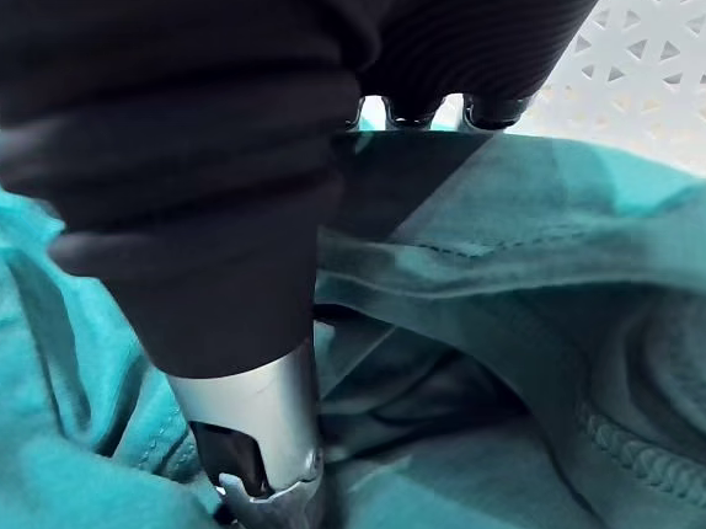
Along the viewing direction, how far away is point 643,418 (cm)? I'd say 7.6 centimetres.
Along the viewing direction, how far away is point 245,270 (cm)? I'd say 5.5 centimetres.
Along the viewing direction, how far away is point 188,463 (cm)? I'd say 9.3 centimetres.
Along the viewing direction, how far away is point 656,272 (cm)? I'd say 7.0 centimetres.
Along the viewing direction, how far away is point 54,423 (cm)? I'd say 9.0 centimetres.
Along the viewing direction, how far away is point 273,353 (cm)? I'd say 6.2 centimetres.
